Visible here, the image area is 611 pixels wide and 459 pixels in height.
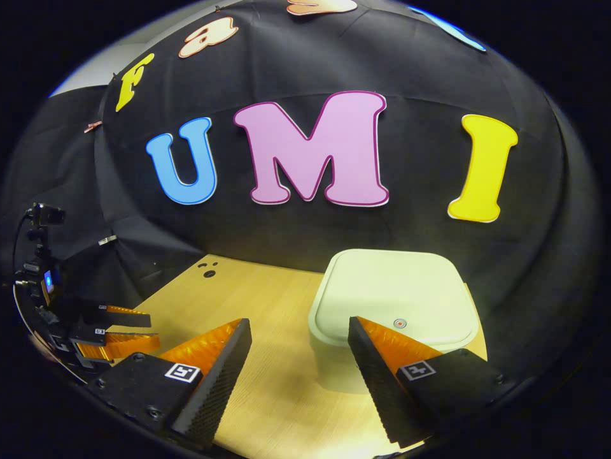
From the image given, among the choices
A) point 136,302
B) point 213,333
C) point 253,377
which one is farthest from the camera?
point 136,302

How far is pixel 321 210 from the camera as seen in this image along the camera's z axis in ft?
1.66

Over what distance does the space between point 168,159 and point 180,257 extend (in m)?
0.57

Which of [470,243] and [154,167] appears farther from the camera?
[154,167]

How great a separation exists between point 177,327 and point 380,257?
0.60 metres

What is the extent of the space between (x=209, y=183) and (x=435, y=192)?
1.955 ft

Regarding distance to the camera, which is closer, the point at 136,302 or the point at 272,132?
the point at 272,132

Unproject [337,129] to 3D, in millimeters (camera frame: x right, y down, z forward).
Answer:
(67, -235, 373)

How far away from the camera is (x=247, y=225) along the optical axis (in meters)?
0.62

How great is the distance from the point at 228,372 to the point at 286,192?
0.47 m

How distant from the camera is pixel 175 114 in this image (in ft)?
1.40

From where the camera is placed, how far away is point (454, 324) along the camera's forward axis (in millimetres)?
156

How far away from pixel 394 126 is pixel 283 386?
0.65m

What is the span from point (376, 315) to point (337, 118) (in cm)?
39.7

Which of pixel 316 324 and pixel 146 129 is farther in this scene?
pixel 146 129

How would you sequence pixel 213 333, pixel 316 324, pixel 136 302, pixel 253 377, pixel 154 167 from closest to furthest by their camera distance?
pixel 213 333, pixel 316 324, pixel 253 377, pixel 154 167, pixel 136 302

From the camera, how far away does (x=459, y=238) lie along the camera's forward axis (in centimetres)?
41.7

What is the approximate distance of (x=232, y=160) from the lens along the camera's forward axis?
48.6 cm

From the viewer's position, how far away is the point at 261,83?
0.35 meters

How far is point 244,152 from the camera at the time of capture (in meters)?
0.46

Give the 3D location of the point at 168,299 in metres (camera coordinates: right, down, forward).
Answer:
(-0.508, 0.290, 0.593)

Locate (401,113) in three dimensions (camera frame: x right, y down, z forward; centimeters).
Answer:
(19.2, -26.3, 31.1)

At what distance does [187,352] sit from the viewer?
77 millimetres
